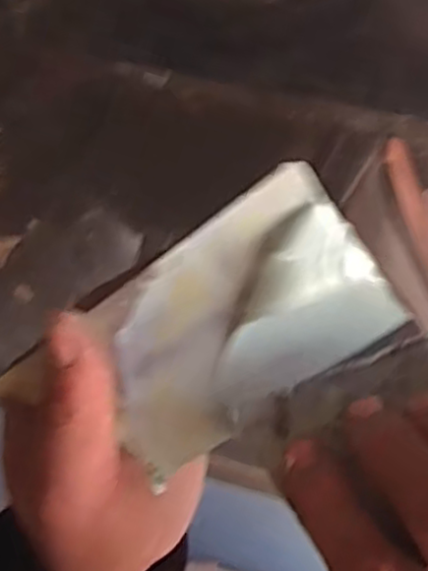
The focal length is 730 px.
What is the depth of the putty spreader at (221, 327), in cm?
26.0
